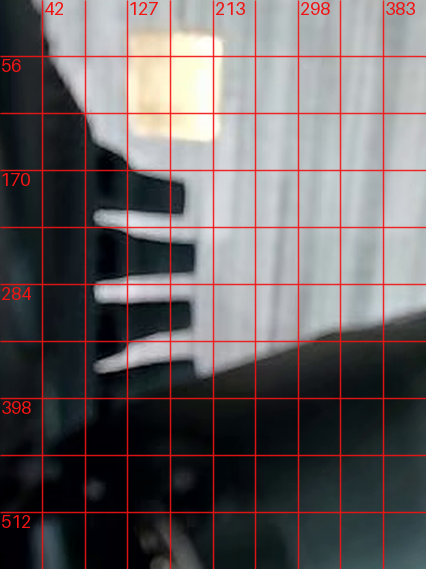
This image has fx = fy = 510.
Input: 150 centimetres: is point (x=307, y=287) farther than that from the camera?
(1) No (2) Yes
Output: 1
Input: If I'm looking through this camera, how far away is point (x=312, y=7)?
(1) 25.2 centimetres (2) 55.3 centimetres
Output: 2
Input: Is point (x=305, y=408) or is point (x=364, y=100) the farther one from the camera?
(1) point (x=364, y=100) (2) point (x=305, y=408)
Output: 1
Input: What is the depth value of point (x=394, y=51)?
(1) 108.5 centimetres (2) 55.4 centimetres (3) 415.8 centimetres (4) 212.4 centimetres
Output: 2
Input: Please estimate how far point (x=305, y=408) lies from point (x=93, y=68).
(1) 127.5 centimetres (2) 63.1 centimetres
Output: 2
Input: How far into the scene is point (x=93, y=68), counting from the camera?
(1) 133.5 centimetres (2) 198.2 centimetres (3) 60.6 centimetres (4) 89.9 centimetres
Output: 3
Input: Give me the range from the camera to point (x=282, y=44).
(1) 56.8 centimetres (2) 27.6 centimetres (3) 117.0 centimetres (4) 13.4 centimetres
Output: 1
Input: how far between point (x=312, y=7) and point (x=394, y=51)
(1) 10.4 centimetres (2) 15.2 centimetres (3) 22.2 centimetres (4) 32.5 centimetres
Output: 1
